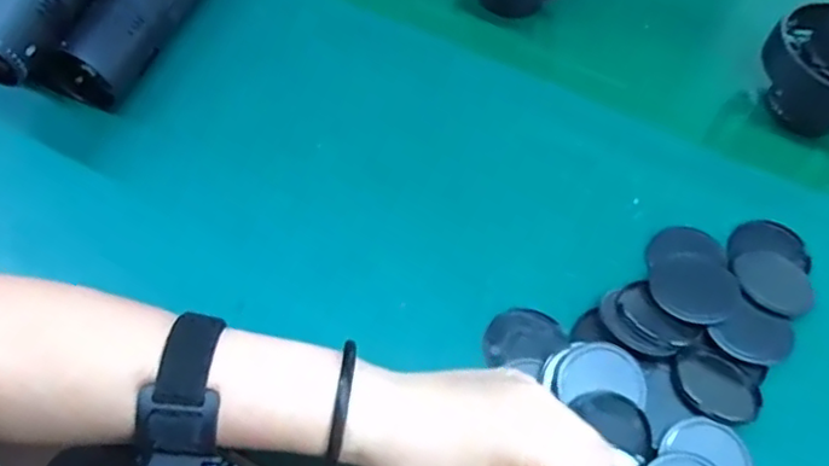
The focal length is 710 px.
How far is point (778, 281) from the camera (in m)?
0.435
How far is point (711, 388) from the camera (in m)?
0.392
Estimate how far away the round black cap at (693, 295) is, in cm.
43.0
